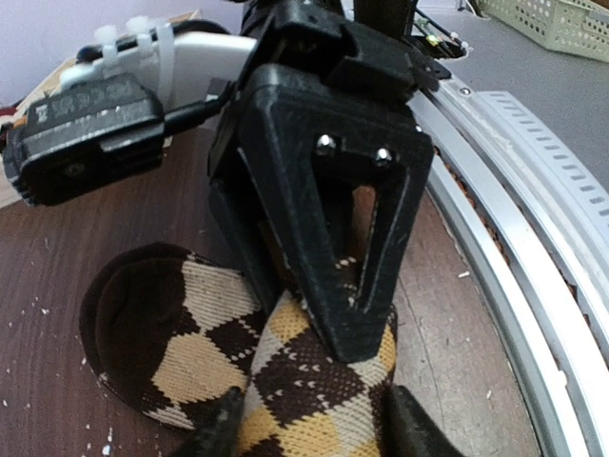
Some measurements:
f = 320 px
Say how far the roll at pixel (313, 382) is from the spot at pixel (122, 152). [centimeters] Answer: 9
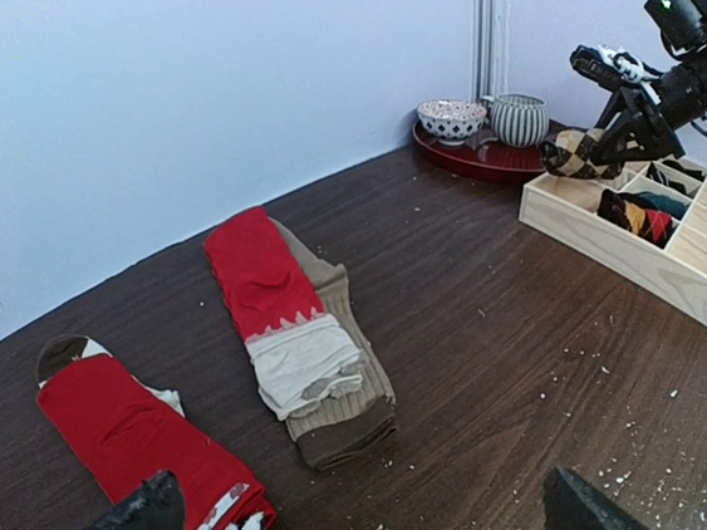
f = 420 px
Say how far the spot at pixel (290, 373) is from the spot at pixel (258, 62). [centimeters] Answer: 39
